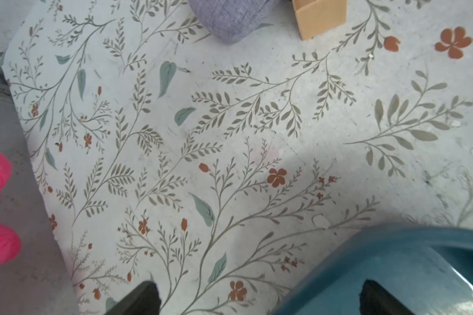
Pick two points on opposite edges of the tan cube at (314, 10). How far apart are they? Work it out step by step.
Physical size ≈ 3.1 cm
Edge pixels: (294, 10), (346, 10)
Apparent size = 346 − 294 = 52 px
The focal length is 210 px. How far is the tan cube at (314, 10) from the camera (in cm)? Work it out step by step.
Distance = focal length × physical size ÷ apparent size = 210 × 3.1 ÷ 52 = 12.5 cm
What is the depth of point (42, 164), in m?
0.26
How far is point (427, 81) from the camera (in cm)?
12.1
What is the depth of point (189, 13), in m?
0.18
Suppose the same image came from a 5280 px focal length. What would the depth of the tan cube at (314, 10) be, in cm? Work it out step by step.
Distance = focal length × physical size ÷ apparent size = 5280 × 3.1 ÷ 52 = 314.8 cm
